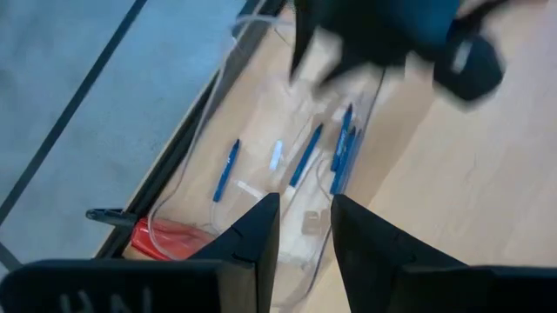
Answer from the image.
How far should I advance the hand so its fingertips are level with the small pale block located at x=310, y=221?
20.3 cm
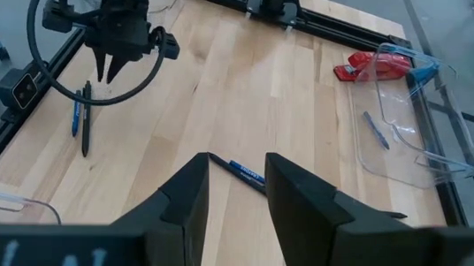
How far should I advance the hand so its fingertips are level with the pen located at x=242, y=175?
30.1 cm
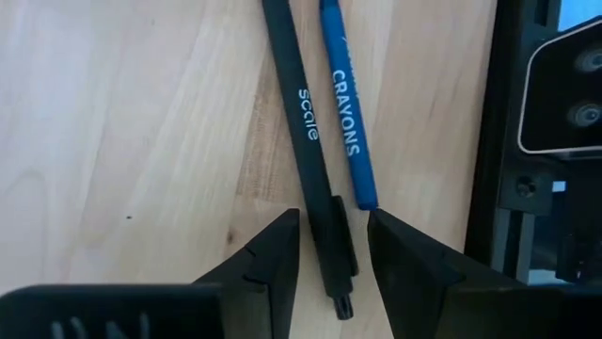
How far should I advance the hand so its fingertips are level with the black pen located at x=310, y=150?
0.6 cm
